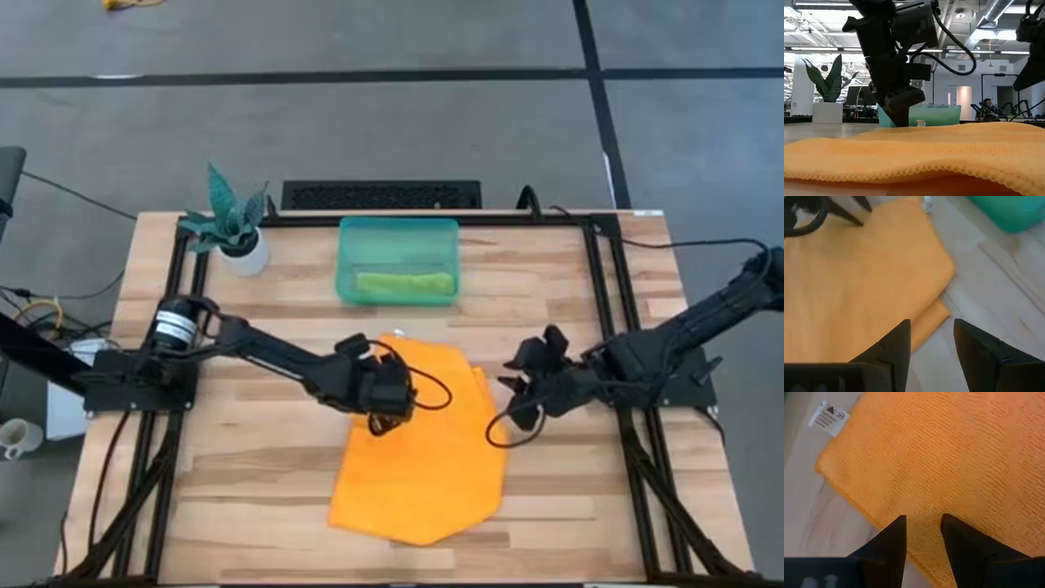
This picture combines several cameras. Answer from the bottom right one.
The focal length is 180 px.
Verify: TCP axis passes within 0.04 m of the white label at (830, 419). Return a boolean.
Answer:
False
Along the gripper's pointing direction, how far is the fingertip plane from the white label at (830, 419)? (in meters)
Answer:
0.045 m
